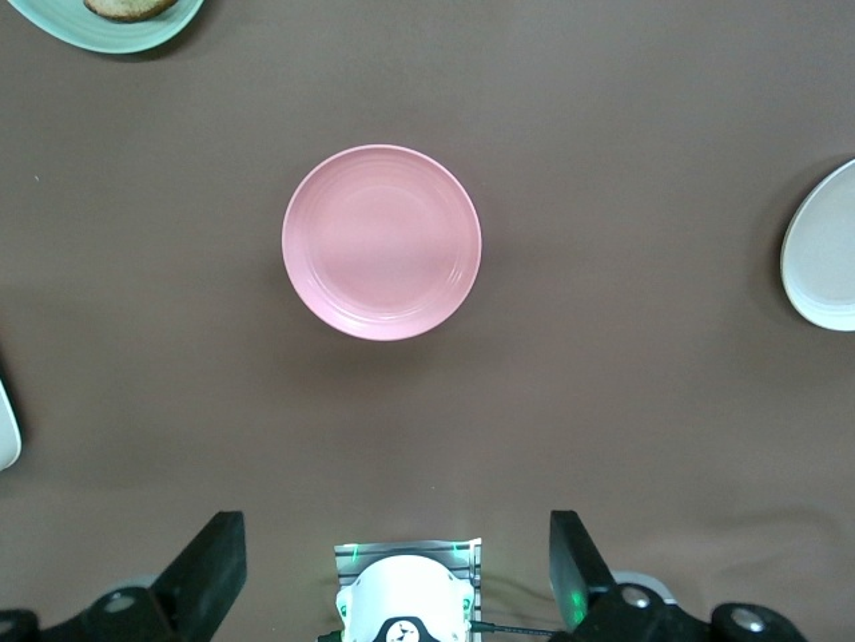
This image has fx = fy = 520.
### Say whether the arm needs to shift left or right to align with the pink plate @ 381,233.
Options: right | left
left

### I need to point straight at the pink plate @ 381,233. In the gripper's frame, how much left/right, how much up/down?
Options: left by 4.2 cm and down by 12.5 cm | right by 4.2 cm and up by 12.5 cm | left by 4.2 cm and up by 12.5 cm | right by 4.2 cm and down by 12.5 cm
left by 4.2 cm and up by 12.5 cm

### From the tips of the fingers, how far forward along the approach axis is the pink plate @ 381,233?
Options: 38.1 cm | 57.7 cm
38.1 cm

